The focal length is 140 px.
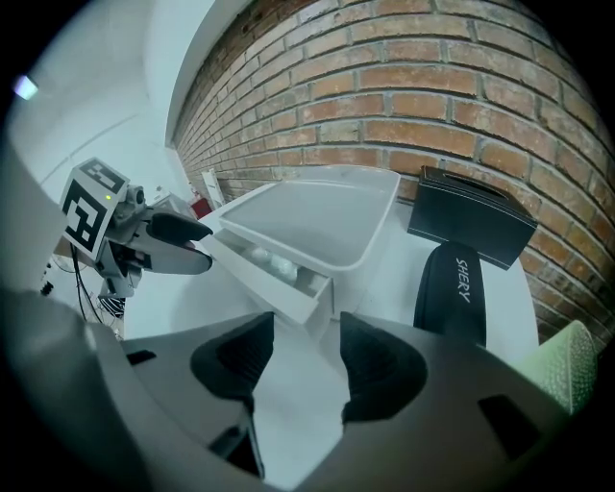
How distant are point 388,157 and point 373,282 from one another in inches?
10.56

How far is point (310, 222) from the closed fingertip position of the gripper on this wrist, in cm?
7.8

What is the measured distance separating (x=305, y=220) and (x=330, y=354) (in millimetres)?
129

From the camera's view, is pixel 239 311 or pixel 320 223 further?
pixel 239 311

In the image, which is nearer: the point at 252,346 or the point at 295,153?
the point at 252,346

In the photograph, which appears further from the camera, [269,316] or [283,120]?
[283,120]

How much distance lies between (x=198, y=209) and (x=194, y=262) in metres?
1.91

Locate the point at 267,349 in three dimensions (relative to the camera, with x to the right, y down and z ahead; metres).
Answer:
(-0.026, 0.074, 0.086)

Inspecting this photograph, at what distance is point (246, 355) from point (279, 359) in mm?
72

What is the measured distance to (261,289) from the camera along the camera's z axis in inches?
3.85

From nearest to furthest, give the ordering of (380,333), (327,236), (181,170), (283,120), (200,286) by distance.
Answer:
(380,333) → (327,236) → (200,286) → (283,120) → (181,170)

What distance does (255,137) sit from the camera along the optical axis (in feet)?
1.54

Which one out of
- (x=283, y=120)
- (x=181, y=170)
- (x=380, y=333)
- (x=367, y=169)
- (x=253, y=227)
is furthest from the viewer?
(x=181, y=170)

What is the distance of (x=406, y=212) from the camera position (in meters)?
0.27

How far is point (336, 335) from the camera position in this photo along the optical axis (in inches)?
4.95

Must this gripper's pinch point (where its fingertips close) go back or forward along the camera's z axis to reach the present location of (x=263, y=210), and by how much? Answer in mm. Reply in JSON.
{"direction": "forward", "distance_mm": 67}

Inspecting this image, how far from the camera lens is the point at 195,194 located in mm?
1568

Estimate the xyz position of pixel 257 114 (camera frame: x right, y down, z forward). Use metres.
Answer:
(-0.170, -0.450, 0.398)

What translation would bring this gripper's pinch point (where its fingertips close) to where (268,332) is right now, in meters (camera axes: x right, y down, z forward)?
(-0.018, 0.008, -0.017)

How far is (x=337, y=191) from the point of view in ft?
0.60

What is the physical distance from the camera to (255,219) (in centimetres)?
16.0

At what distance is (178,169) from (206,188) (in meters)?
1.16

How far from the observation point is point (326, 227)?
125mm

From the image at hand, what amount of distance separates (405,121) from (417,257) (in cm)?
25.5

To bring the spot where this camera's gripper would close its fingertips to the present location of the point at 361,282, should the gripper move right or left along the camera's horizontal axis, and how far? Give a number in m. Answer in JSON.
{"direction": "right", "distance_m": 0.057}

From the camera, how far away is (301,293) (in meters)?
0.09

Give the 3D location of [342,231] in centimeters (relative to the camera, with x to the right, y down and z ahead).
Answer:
(3.0, -1.0, 11.7)
